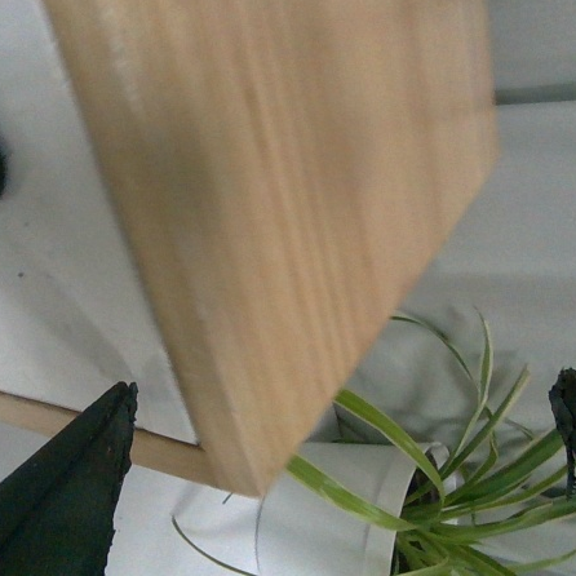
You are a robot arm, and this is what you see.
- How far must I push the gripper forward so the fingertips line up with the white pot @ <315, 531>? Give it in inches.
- 6.6 in
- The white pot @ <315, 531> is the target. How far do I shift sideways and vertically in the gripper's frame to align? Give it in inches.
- 0.7 in to the right; 12.0 in down
